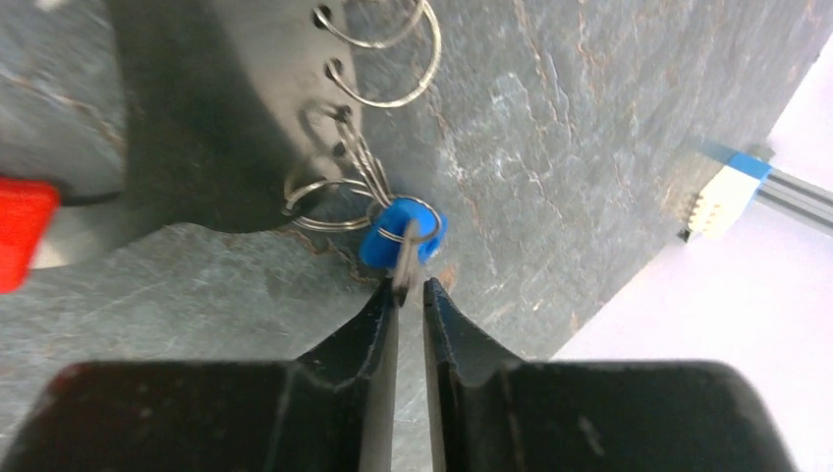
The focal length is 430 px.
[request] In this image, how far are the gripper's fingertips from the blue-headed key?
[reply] 0.027 m
